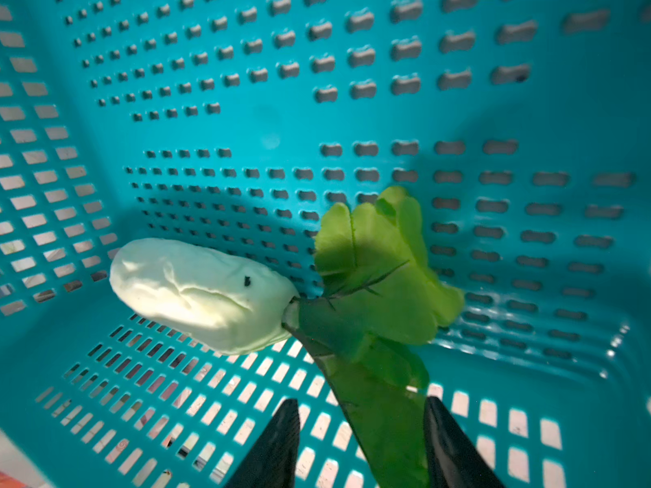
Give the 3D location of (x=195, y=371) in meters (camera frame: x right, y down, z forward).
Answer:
(-0.071, 0.066, 0.158)

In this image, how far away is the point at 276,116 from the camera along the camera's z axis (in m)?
0.122

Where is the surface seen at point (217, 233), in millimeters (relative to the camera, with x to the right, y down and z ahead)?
(-63, -5, 175)

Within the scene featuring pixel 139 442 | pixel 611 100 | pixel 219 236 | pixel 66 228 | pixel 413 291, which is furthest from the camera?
pixel 66 228

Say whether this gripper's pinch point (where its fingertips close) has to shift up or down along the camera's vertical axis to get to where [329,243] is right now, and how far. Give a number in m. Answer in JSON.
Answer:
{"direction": "up", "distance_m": 0.054}

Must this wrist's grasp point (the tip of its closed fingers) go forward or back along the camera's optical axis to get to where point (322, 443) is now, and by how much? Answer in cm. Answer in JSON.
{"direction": "forward", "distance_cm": 2.0}

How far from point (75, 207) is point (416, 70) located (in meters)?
0.218

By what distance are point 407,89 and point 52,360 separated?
0.248 meters

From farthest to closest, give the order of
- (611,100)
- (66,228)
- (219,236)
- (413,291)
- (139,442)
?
(66,228) → (219,236) → (139,442) → (413,291) → (611,100)

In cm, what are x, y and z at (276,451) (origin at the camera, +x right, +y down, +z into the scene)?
(-1.2, 5.0, 7.1)

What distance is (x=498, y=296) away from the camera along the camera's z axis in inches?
3.90

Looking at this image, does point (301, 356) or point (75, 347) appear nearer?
point (301, 356)

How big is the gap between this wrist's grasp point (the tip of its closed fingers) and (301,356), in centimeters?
5.8

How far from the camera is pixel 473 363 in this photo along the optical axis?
0.114 meters

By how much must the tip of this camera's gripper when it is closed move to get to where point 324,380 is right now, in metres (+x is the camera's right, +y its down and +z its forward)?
(-0.010, 0.007, 0.040)

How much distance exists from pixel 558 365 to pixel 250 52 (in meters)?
0.169

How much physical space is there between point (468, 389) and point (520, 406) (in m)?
0.020

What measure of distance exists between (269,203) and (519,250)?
111 millimetres

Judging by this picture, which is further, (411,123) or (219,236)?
(219,236)

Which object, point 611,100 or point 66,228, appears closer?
point 611,100

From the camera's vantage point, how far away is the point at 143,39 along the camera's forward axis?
0.144 metres

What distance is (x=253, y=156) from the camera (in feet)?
0.448

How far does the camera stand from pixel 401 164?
0.100 meters

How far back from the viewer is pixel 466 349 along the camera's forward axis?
0.116m

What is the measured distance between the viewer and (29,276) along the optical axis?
188 millimetres

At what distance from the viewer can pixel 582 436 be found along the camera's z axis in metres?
0.087

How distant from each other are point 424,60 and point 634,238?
8.1 cm
